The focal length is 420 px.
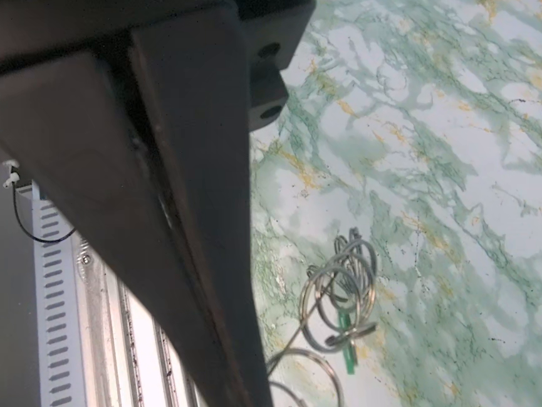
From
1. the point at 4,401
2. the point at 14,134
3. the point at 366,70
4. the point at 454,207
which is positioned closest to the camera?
the point at 14,134

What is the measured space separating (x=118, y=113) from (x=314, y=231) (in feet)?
1.25

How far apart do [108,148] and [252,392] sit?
0.05 m

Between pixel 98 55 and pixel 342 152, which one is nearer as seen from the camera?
pixel 98 55

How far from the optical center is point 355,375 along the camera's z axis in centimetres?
37.6

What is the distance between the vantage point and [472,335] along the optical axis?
1.291ft

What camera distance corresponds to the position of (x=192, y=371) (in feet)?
0.27

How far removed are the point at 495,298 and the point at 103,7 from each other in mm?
433

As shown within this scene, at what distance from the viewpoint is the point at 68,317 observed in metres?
0.40

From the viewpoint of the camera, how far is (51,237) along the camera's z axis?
1.448ft

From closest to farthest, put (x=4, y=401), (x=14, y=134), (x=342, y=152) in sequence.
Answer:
(x=14, y=134)
(x=4, y=401)
(x=342, y=152)

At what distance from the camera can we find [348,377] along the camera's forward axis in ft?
1.23

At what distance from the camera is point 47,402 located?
36.3cm

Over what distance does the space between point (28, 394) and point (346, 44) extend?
52.6cm

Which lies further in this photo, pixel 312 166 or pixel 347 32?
pixel 347 32

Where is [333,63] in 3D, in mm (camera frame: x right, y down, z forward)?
(81, -168, 563)

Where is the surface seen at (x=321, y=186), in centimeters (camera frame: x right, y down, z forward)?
(5.7, -1.6, 47.2)

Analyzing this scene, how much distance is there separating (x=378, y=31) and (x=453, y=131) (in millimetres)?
175

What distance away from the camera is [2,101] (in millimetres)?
68

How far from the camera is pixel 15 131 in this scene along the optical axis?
68mm

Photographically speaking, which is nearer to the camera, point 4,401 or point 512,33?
point 4,401

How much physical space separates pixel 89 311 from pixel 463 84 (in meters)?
0.50

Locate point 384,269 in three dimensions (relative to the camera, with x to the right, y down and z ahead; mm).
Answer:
(114, 63, 425)
